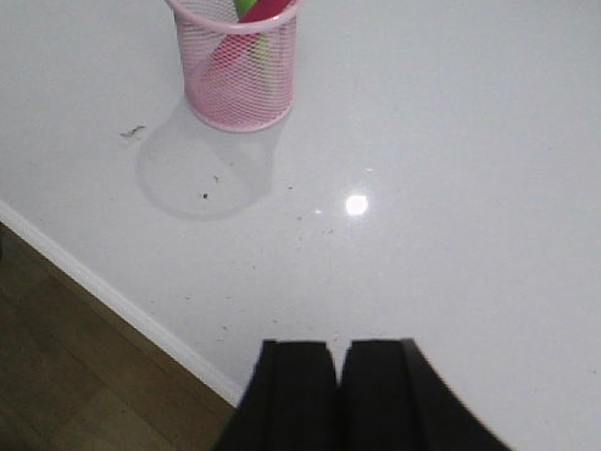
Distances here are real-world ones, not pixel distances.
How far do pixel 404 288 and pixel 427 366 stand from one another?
0.929 ft

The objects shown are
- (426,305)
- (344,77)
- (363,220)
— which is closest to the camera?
(426,305)

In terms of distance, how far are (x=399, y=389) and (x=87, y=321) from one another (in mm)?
1161

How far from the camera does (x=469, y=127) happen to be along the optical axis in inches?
17.90

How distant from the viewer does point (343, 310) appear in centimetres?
37.3

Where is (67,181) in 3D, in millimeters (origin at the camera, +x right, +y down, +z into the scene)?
(-155, -30, 411)

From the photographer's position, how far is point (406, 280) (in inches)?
15.16

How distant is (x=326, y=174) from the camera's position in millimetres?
424

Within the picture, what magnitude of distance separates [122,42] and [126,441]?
0.80m

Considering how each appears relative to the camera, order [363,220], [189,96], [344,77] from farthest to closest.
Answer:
1. [344,77]
2. [189,96]
3. [363,220]

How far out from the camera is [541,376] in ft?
1.17

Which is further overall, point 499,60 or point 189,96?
point 499,60

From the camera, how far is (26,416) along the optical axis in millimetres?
1080

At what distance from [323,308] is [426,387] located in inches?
10.90

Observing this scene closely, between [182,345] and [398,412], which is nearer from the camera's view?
[398,412]

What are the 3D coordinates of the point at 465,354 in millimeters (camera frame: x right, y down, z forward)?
(100, 78, 362)

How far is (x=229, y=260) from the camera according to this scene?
0.39 m

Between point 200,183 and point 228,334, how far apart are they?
0.11 meters

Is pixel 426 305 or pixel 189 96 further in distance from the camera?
pixel 189 96

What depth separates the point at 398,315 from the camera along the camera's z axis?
14.69 inches

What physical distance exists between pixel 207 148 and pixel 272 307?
0.13 meters

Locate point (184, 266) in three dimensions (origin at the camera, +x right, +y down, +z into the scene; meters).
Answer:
(-0.073, 0.026, 0.383)

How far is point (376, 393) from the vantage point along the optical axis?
0.10 metres
